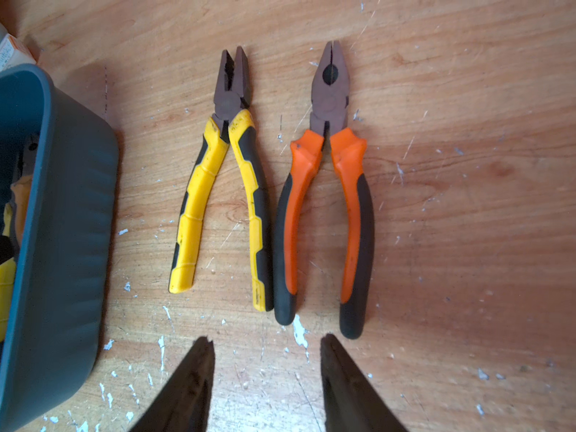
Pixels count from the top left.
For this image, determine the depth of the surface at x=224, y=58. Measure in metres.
Estimated at 0.176 m.
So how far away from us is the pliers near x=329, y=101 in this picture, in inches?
Depth: 5.9 in.
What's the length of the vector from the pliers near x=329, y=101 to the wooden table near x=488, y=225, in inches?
Around 4.1 in, point to point.
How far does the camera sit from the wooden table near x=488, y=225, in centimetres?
13.6 cm from the camera.
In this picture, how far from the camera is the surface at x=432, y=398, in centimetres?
I'd say 13.0 cm.
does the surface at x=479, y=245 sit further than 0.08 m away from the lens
Yes
